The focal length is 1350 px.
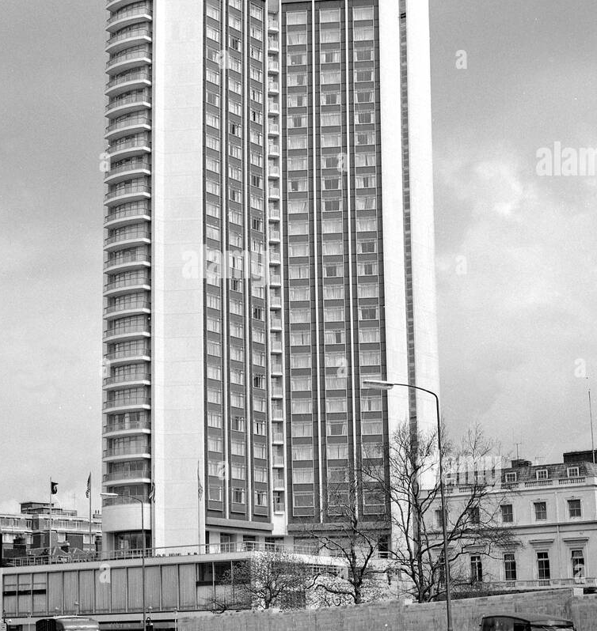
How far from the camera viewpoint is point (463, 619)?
6375cm

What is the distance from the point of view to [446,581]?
55.1 m

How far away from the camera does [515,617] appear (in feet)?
169

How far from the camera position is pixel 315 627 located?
77275mm

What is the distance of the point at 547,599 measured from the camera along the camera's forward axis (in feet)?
197

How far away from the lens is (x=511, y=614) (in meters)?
53.0

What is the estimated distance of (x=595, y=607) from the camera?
181 feet
